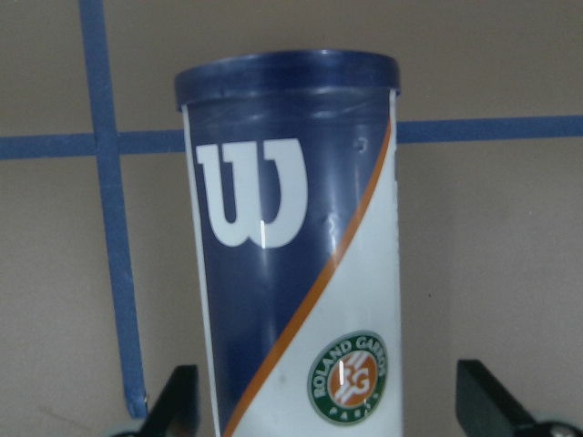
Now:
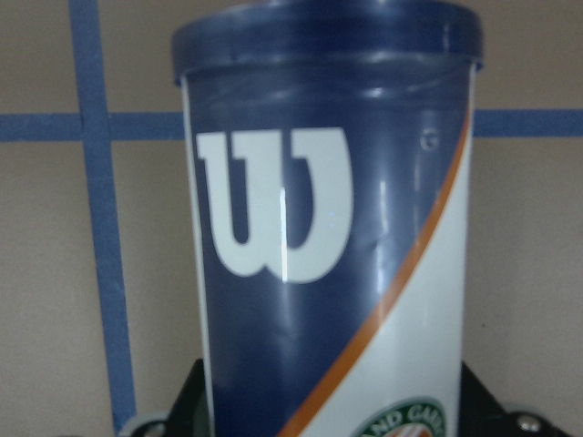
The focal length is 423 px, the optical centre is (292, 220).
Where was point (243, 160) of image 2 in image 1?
[231, 163]
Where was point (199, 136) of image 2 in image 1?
[197, 147]
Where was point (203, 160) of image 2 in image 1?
[201, 164]
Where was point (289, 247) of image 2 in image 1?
[265, 222]
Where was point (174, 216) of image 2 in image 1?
[173, 215]
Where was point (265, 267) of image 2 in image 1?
[249, 238]
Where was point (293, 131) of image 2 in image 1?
[264, 142]
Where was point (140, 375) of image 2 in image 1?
[147, 351]
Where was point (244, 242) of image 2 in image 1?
[233, 222]
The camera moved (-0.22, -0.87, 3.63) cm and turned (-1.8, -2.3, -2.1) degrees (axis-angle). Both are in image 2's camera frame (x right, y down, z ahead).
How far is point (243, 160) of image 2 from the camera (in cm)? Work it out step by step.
In image 1: (231, 163)
Lens distortion: small
Without the rotation = (231, 163) rotated by (1.8, 2.3, 2.1) degrees = (250, 148)
Disparity in y = 148 - 160 = -12 px
Pixels from centre = 148 - 220 = -72 px
Depth = (focal length × move down - pixels from centre × move ahead) / disparity = (423 × (-0.87) - (-72) × 3.63) / (-12) = (-368.01 - (-261.36)) / (-12) = -106.65 / (-12) = 8.9 cm
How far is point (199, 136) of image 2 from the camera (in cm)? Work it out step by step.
In image 1: (197, 147)
Lens distortion: small
Without the rotation = (197, 147) rotated by (1.8, 2.3, 2.1) degrees = (217, 131)
Disparity in x = 217 - 199 = 18 px
Pixels from centre = 217 - 292 = -75 px
Depth = (focal length × move right - pixels from centre × move ahead) / disparity = (423 × (-0.22) - (-75) × 3.63) / 18 = (-93.06 - (-272.25)) / 18 = 179.19 / 18 = 10.0 cm
